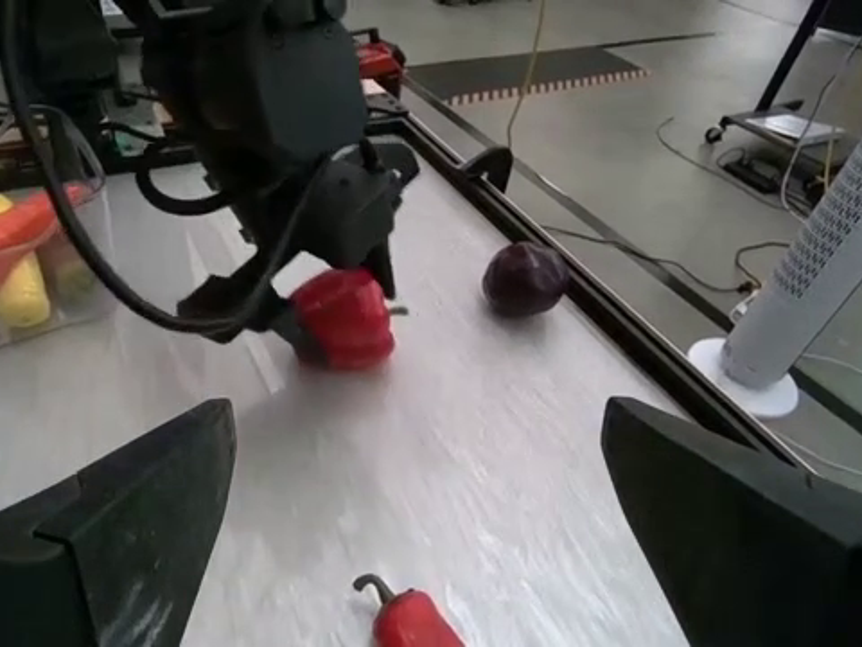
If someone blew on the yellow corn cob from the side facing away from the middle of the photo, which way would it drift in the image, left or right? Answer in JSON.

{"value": "right"}

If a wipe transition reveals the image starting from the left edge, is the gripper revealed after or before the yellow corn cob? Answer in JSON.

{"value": "after"}

